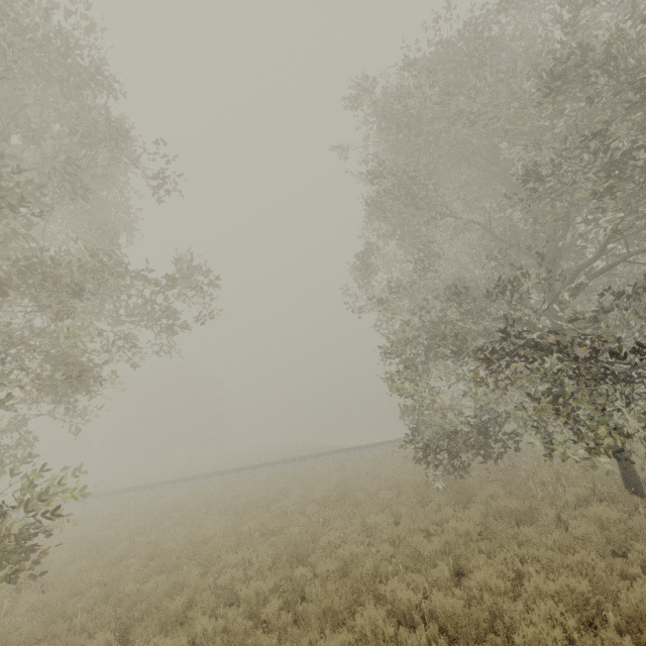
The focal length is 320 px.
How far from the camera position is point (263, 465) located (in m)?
25.4

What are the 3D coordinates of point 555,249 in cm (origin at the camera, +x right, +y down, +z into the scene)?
(729, -229, 1012)

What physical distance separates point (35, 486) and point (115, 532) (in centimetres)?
1198

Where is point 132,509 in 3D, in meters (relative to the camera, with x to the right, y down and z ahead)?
(-11.21, 10.97, 19.03)

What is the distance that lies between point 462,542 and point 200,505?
13331 millimetres

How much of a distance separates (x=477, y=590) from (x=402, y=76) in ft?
47.2

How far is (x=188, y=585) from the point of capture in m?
7.54

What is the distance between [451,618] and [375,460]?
679 inches

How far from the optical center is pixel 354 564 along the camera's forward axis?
7164 mm

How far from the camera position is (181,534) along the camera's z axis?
12.1 metres

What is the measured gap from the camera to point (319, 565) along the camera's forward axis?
789cm

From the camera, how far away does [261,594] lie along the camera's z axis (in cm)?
648

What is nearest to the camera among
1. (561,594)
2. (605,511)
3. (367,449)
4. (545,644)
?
(545,644)

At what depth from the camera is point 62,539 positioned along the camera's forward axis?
44.2ft

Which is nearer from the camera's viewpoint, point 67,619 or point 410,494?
point 67,619

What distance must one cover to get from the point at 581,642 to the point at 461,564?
2.89m

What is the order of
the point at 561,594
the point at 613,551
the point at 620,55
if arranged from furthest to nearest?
the point at 613,551 → the point at 620,55 → the point at 561,594

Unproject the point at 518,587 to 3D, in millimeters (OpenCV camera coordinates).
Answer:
(3661, 4967, 6055)

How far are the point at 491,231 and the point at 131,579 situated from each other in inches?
590

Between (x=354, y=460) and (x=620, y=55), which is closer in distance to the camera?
(x=620, y=55)

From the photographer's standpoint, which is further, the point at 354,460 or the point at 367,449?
the point at 367,449

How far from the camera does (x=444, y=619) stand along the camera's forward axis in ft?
17.4
